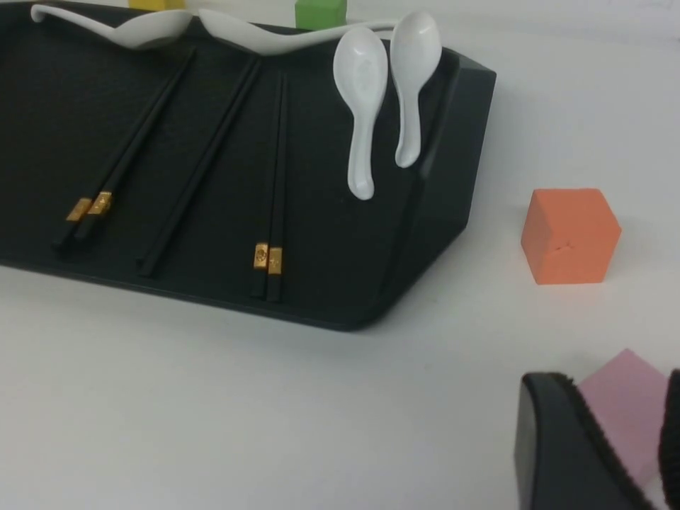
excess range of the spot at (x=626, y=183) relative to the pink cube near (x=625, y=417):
0.127 m
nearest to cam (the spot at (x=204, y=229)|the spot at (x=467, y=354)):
the spot at (x=467, y=354)
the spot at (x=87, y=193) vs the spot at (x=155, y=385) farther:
the spot at (x=87, y=193)
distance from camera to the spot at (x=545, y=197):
0.309 m
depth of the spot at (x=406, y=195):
0.352 m
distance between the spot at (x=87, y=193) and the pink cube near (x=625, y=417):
0.283 m
